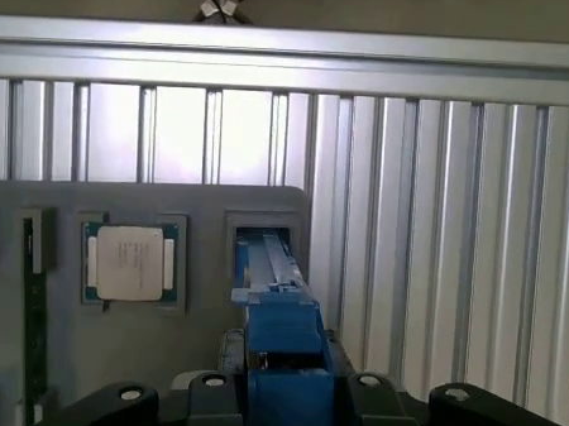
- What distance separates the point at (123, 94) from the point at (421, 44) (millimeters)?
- Approx. 180 millimetres
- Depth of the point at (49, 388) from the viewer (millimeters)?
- Approx. 289 millimetres
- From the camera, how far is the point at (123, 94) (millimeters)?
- Approx. 285 millimetres
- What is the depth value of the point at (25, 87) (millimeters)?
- Approx. 278 millimetres
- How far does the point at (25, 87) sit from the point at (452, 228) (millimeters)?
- Approx. 269 millimetres
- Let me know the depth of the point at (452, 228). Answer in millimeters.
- Approx. 314 millimetres
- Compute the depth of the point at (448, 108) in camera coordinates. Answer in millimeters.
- Approx. 308 millimetres
